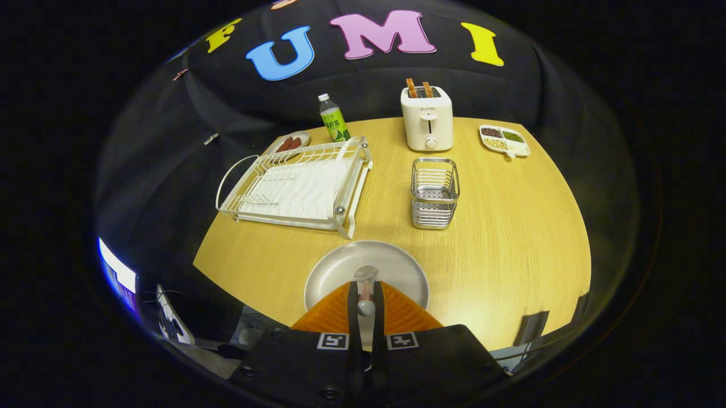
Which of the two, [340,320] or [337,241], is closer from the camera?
[340,320]

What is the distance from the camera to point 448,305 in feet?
0.753

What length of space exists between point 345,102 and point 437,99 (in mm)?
460

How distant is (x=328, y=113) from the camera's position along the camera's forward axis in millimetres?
454

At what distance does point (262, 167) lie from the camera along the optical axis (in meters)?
0.589

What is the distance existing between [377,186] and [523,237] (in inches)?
13.39

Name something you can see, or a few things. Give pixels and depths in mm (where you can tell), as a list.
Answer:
- metal mesh basket (435, 192)
- round grey plate (397, 266): 275 mm
- divided snack tray (503, 139): 400 mm
- metal spoon (365, 276)
- green-labelled bottle (334, 120): 474 mm
- white wire dish rack (294, 184)

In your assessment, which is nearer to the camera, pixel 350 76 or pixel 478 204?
pixel 478 204

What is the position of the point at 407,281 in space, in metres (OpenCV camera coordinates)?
(0.060, 0.121, 0.255)

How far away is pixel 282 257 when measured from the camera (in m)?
0.362

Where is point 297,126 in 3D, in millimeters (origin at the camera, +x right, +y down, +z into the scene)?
(-345, -481, 778)

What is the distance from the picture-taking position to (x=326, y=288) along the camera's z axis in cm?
27.7

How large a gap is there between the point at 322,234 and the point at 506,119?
946 mm

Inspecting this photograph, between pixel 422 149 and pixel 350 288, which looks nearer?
pixel 350 288

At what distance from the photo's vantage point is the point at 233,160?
2.764ft

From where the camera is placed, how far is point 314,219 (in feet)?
1.017

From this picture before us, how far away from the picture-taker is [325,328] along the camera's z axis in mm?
76

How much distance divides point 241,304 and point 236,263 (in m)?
1.136
